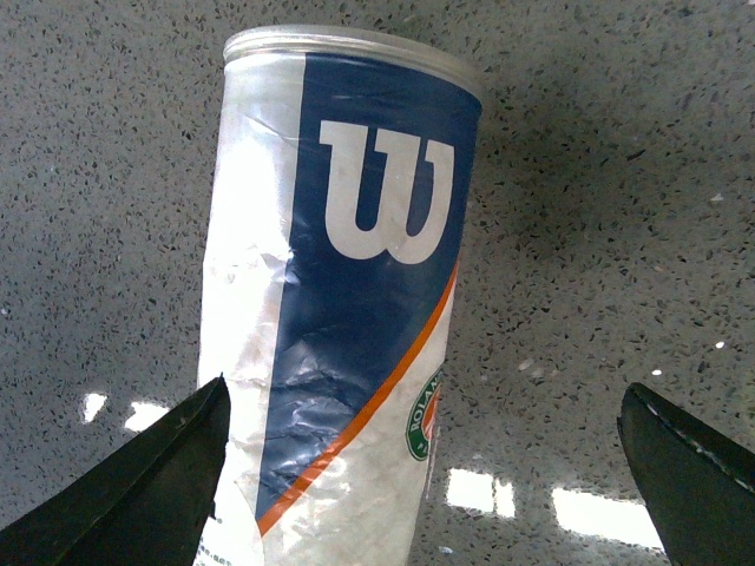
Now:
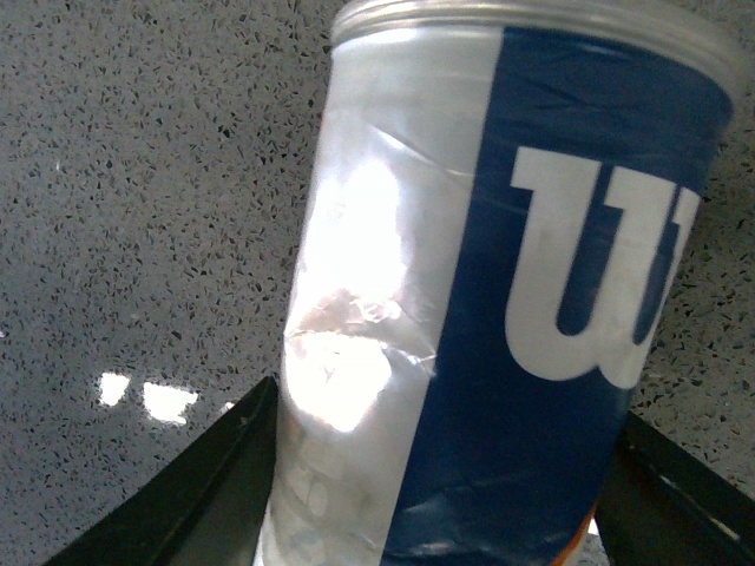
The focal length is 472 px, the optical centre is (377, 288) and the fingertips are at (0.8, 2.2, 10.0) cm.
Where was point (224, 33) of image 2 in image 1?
[184, 59]
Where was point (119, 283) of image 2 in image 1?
[104, 261]
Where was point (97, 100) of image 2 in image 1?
[84, 114]
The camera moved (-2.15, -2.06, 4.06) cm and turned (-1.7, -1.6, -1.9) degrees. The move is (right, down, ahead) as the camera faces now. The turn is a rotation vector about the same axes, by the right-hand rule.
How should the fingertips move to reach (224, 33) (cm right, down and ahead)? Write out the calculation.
In image 1: (184, 59)
Lens distortion: small
Corrected for the turn = (184, 59) rotated by (1.7, 1.6, 1.9) degrees = (204, 38)
Shift in x = 204 - 224 = -20 px
Pixels from centre = 204 - 377 = -173 px
Depth = (focal length * move right - pixels from centre * move ahead) / shift = (472 * (-2.15) - (-173) * 4.06) / (-20) = (-1014.8 - (-702.38)) / (-20) = -312.42 / (-20) = 15.6 cm
Right of the camera = (x - centre x) * depth / focal length = (224 - 377) * 15.6 / 472 = -5.1 cm
Down from the camera = (y - centre y) * depth / focal length = (33 - 288) * 15.6 / 472 = -8.4 cm
Offset = (right, down, depth) - fingertips = (-5.1, -8.4, 15.6) - (0.8, 2.2, 10.0) = (-5.9, -10.6, 5.6) cm
Would closing now pinch that exact spot? no
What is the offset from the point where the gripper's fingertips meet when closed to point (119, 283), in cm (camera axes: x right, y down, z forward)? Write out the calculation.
In image 1: (104, 261)
Lens distortion: small
Corrected for the turn = (104, 261) rotated by (1.7, 1.6, 1.9) degrees = (122, 239)
Shift in y = 239 - 283 = -44 px
Pixels from centre = 239 - 288 = -49 px
Depth = (focal length * move down - pixels from centre * move ahead) / shift = (472 * (-2.06) - (-49) * 4.06) / (-44) = (-972.32 - (-198.94)) / (-44) = -773.38 / (-44) = 17.6 cm
Right of the camera = (x - centre x) * depth / focal length = (119 - 377) * 17.6 / 472 = -9.6 cm
Down from the camera = (y - centre y) * depth / focal length = (283 - 288) * 17.6 / 472 = -0.2 cm
Offset = (right, down, depth) - fingertips = (-9.6, -0.2, 17.6) - (0.8, 2.2, 10.0) = (-10.4, -2.4, 7.6) cm
Would closing now pinch that exact spot? no
